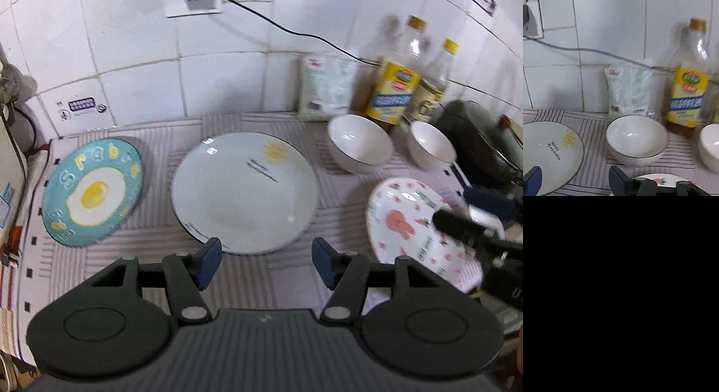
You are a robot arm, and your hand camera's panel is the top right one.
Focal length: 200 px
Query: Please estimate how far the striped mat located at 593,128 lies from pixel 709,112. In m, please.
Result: 0.327
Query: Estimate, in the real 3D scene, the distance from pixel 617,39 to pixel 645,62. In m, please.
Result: 0.086
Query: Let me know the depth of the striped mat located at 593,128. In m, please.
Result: 0.482
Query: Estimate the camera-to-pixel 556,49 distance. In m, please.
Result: 0.447
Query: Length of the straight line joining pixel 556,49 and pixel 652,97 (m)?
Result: 0.266
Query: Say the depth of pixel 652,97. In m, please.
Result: 0.515
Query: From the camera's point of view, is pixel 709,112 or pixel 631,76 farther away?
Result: pixel 709,112
